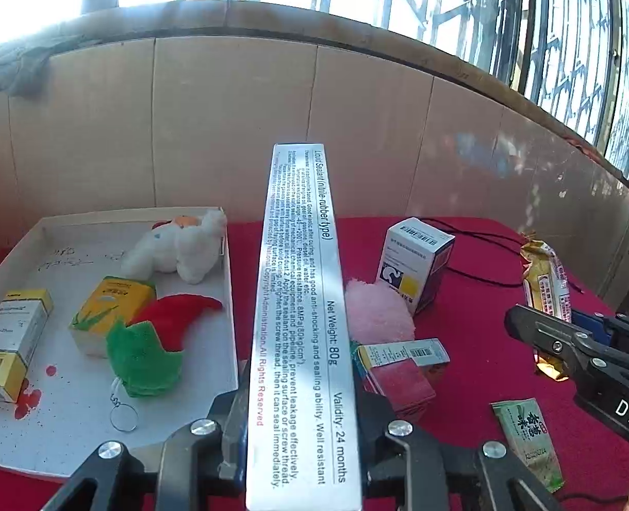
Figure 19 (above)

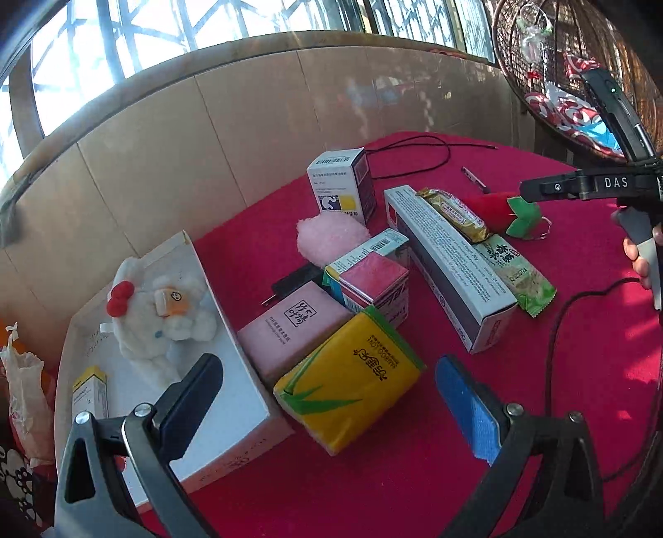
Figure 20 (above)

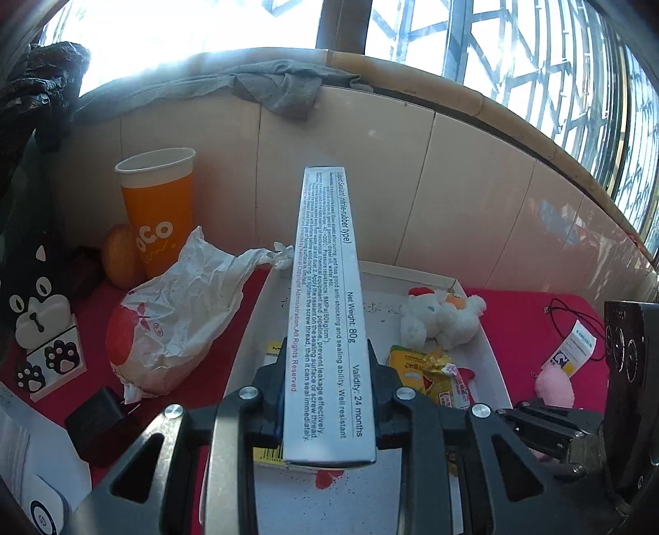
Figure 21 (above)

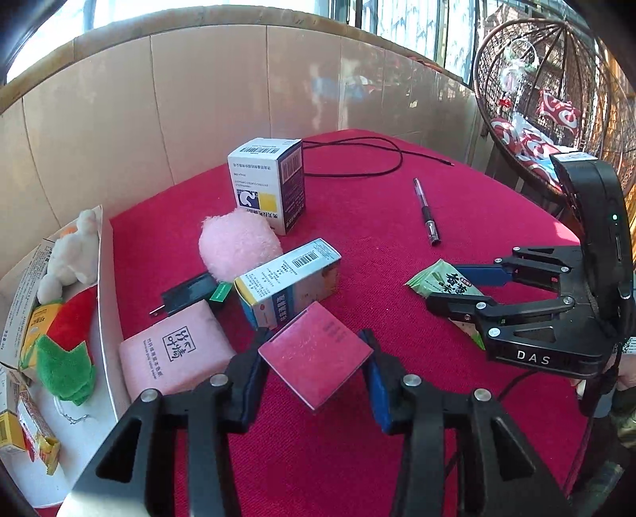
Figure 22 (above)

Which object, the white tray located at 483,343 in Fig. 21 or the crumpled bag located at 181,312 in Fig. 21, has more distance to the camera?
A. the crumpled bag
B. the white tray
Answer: B. the white tray
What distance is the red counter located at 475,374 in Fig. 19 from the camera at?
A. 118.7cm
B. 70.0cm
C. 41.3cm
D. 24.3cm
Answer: D. 24.3cm
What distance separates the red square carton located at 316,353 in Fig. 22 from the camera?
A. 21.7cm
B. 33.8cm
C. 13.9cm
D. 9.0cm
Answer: D. 9.0cm
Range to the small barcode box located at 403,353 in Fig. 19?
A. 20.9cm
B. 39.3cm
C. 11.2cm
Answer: A. 20.9cm
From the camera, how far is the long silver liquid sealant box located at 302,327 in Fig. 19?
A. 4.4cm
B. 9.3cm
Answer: B. 9.3cm
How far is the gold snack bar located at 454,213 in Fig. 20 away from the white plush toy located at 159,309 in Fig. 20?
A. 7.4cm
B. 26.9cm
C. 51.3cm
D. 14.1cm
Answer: B. 26.9cm
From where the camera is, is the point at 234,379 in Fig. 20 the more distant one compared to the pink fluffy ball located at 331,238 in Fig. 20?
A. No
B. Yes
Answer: A. No
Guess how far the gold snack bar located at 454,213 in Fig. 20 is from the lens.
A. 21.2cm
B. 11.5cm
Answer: A. 21.2cm
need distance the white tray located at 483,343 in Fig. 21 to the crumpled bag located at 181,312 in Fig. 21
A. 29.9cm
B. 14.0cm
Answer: A. 29.9cm
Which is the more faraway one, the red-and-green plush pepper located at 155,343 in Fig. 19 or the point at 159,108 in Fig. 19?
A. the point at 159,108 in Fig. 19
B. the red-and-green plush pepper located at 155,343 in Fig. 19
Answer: A. the point at 159,108 in Fig. 19
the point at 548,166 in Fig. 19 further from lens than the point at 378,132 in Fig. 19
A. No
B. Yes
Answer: B. Yes
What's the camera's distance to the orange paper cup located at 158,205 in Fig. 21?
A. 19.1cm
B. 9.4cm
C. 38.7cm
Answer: A. 19.1cm
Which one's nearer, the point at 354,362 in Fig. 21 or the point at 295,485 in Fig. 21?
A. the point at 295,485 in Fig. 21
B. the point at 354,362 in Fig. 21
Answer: B. the point at 354,362 in Fig. 21
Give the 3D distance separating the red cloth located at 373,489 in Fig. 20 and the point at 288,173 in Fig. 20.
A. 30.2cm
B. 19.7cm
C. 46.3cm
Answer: C. 46.3cm
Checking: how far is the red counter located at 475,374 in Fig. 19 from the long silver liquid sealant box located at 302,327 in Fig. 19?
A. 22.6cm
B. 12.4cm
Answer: A. 22.6cm
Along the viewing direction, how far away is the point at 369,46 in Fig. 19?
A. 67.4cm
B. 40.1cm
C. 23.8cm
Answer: B. 40.1cm
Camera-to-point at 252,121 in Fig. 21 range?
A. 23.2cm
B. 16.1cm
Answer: A. 23.2cm
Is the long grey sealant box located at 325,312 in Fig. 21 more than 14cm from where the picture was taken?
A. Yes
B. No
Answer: B. No
